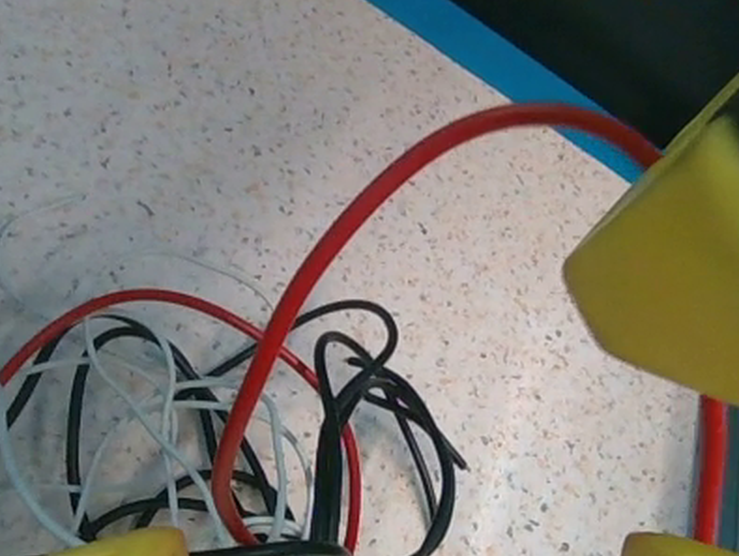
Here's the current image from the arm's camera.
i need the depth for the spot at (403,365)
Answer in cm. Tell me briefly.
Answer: The camera is separated from the spot at (403,365) by 28.0 centimeters.
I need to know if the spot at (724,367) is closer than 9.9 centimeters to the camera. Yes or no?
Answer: Yes.
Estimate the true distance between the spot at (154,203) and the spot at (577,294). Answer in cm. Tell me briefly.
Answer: Measured point to point, the spot at (154,203) and the spot at (577,294) are 20.9 centimeters apart.
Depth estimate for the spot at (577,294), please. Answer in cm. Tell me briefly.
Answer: From the lens, the spot at (577,294) is about 9.8 centimeters away.
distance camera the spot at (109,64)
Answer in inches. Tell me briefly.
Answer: The spot at (109,64) sits 11.9 inches from the camera.
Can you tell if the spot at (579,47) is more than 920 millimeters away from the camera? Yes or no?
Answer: No.
